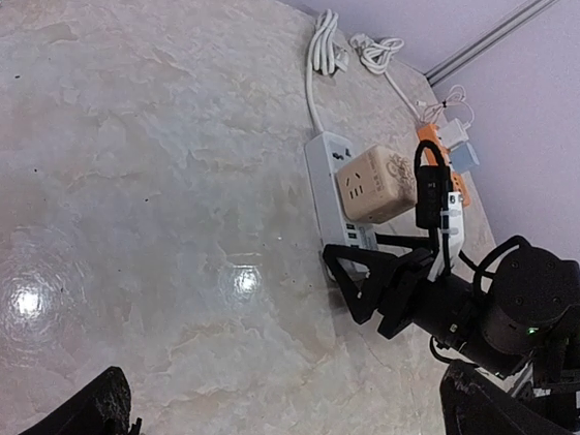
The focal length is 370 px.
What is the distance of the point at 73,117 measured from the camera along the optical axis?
249 mm

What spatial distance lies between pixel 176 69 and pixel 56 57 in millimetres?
122

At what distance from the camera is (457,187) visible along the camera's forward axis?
1.875 feet

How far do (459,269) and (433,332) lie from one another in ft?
0.944

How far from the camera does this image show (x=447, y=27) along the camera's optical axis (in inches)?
26.93

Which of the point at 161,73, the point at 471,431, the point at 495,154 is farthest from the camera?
the point at 495,154

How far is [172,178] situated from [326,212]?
0.508 feet

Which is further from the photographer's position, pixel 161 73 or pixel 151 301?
pixel 161 73

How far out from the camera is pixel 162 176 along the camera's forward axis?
28.3 centimetres

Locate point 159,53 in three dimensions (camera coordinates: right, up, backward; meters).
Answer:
(-0.132, 0.166, -0.329)

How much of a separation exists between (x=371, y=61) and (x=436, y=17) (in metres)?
0.230

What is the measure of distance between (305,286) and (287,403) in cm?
10.8

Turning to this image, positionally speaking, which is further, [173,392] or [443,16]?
[443,16]

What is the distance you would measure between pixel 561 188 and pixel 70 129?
2.787ft

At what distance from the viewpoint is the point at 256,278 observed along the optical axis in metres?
0.303

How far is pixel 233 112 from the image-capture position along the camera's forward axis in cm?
35.9

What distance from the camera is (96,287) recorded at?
0.219 m

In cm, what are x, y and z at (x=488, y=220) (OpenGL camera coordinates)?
(46.6, -1.0, -77.3)

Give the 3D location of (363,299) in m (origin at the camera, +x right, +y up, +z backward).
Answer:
(0.064, -0.071, -0.307)

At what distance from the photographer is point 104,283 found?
0.224 metres

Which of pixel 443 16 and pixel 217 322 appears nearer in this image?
pixel 217 322

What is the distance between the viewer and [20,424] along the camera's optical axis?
15.3 centimetres

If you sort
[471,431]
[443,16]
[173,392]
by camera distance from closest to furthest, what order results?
[471,431]
[173,392]
[443,16]
